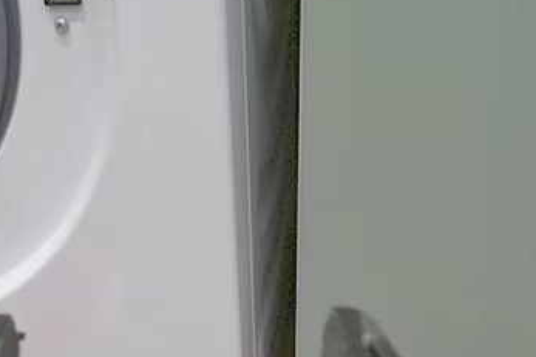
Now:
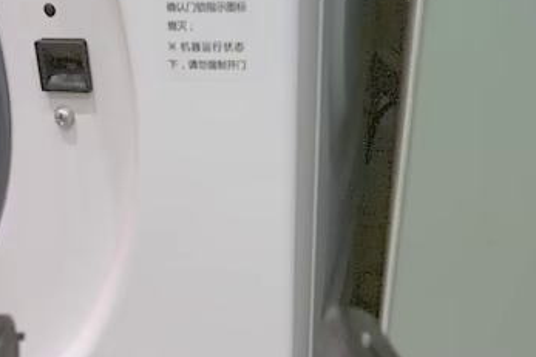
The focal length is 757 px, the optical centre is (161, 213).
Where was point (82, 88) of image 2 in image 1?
[74, 2]
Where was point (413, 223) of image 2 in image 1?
[308, 80]
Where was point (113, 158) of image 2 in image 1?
[97, 53]
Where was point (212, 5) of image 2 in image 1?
out of view
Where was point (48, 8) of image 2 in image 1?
out of view
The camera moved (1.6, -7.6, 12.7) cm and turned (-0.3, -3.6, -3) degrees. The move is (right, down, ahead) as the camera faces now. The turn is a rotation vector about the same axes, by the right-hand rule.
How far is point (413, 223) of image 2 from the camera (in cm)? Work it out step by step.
Same point in image 1: (308, 80)
Lens distortion: small
Without the rotation = (308, 80) rotated by (0.3, 3.6, 3) degrees = (365, 83)
Shift in y = 83 - 223 = -140 px
Pixels from centre = 83 - 213 = -130 px
Depth = (focal length * move down - pixels from centre * move ahead) / shift = (757 * (-7.6) - (-130) * 12.7) / (-140) = (-5753.2 - (-1651)) / (-140) = -4102.2 / (-140) = 29.3 cm
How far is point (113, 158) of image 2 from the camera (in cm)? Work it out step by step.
Same point in image 1: (97, 53)
Lens distortion: small
Without the rotation = (97, 53) rotated by (0.3, 3.6, 3) degrees = (153, 47)
Shift in y = 47 - 158 = -111 px
Pixels from centre = 47 - 213 = -166 px
Depth = (focal length * move down - pixels from centre * move ahead) / shift = (757 * (-7.6) - (-166) * 12.7) / (-111) = (-5753.2 - (-2108.2)) / (-111) = -3645 / (-111) = 32.8 cm
